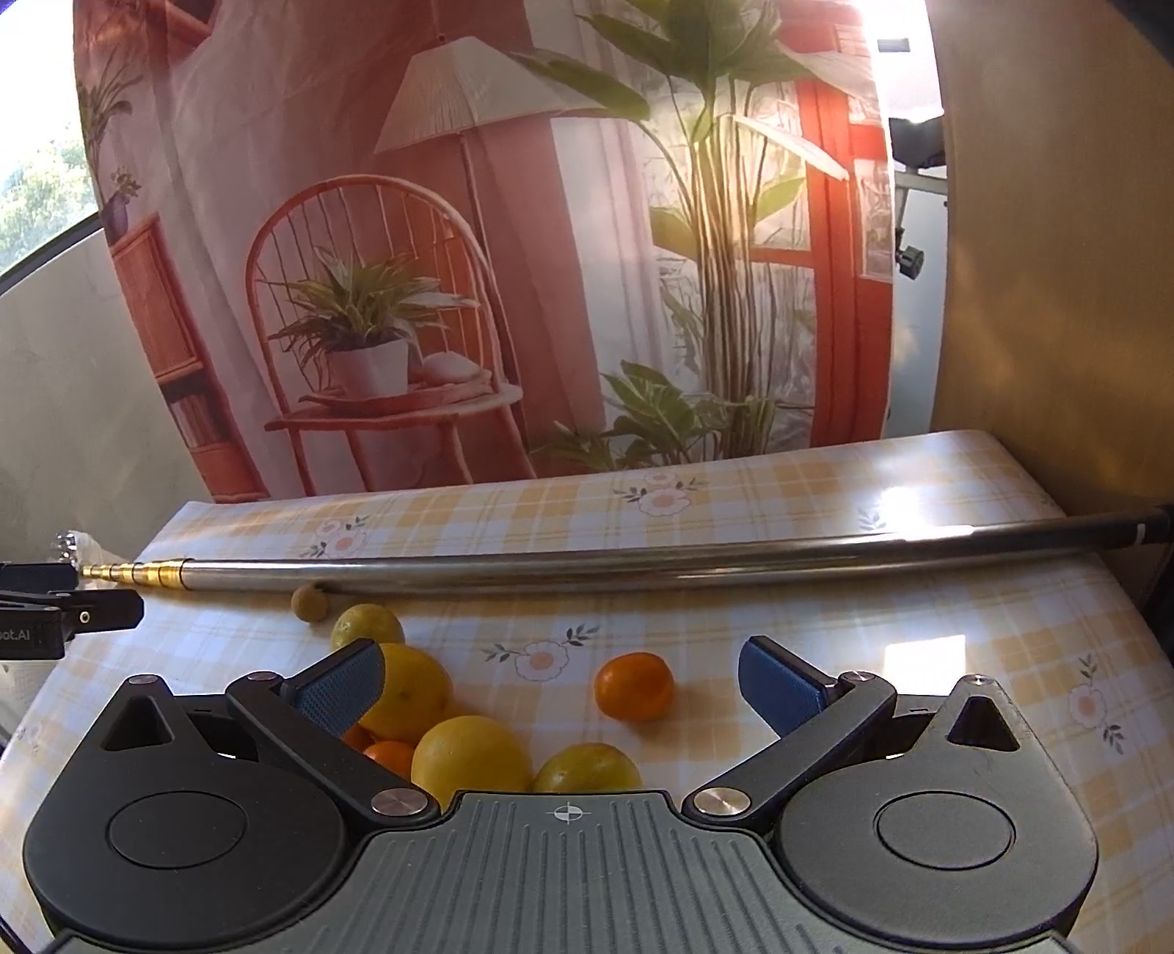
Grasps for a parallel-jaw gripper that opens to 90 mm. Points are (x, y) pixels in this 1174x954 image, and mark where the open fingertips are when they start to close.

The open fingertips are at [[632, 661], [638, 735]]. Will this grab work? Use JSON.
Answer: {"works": true}

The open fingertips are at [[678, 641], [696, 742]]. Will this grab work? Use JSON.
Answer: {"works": false, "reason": "slips"}

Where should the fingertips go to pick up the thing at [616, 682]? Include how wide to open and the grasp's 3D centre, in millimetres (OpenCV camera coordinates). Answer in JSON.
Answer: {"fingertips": [[632, 648], [646, 751]], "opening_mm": 66, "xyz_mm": [38, 93, 266]}

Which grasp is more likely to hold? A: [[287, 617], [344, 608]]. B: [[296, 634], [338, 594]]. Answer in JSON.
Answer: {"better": "A", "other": "blocked"}

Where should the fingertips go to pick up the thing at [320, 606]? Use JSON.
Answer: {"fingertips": [[287, 606], [345, 617]]}

